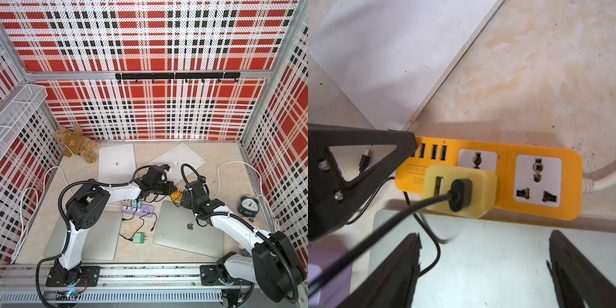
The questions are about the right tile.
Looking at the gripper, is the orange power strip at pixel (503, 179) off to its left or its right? right
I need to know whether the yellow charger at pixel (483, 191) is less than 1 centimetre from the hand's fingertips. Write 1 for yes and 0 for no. 0
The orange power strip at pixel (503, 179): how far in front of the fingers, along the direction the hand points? 6 centimetres
